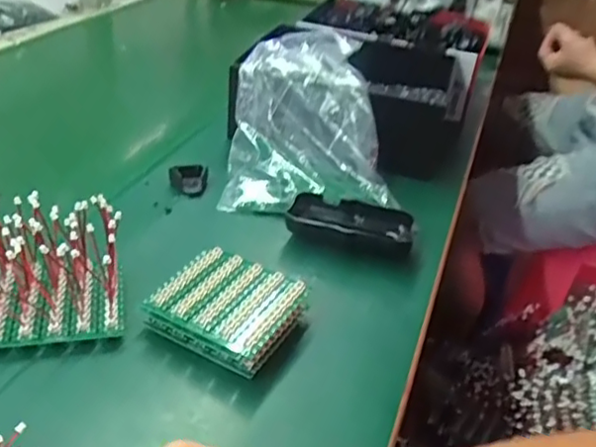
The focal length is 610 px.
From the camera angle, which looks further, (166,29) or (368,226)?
(166,29)

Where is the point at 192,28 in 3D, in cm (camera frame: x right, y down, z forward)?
(-27.6, -51.3, 159.7)

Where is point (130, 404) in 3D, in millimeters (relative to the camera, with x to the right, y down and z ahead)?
(-105, 113, 381)

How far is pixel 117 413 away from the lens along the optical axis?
1.234ft

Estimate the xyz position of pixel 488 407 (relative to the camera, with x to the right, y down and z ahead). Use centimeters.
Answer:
(24.9, 24.1, 79.6)

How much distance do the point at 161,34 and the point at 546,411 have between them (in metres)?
1.326

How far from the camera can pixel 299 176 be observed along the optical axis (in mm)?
585

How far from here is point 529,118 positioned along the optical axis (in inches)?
60.06

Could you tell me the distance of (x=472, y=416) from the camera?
2.606ft

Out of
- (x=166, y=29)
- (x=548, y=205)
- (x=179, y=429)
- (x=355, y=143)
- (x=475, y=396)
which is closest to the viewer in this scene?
(x=179, y=429)

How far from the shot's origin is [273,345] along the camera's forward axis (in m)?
0.403

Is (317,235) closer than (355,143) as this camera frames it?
Yes

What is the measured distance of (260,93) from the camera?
25.09 inches

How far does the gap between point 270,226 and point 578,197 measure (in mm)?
687

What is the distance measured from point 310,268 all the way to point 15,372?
0.768 feet

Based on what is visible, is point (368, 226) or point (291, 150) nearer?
point (368, 226)

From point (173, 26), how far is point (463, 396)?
4.005ft

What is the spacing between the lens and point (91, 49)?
3.988 ft

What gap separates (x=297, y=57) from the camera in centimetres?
63.7

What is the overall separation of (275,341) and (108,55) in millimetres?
998

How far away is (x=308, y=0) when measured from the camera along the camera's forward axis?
1.474m

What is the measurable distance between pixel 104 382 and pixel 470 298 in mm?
890

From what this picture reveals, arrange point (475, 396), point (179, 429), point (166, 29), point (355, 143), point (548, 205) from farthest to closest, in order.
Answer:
point (166, 29) > point (548, 205) > point (475, 396) > point (355, 143) > point (179, 429)
